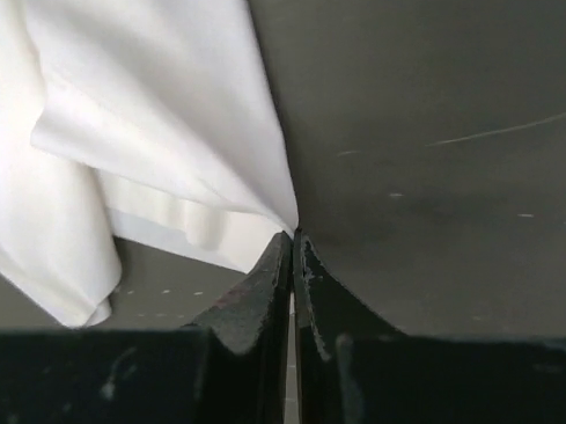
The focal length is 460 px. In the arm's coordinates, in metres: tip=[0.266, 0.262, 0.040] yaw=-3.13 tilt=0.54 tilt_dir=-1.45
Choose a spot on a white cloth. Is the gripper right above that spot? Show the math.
White cloth: at (94, 37)
Spot straight below the gripper: (296, 220)
Gap right in the picture ≈ -0.067 m
Gap up in the picture ≈ 0.063 m
Picture right, in the arm's axes = (cos(yaw), sin(yaw)) = (cos(-3.13), sin(-3.13)) = (-1.000, -0.012)
Picture up, in the arm's axes = (-sin(yaw), cos(yaw)) = (0.012, -1.000)
Move = gap right · picture right + gap up · picture up = -0.067 · (-1.000, -0.012) + 0.063 · (0.012, -1.000) = (0.068, -0.062) m
New position = tip + move = (0.266, 0.262) + (0.068, -0.062) = (0.334, 0.200) m
Distance to move = √(0.068² + (-0.062)²) = 0.092 m
Lined up (within 0.02 m)? 0.092 ≥ 0.02, so no
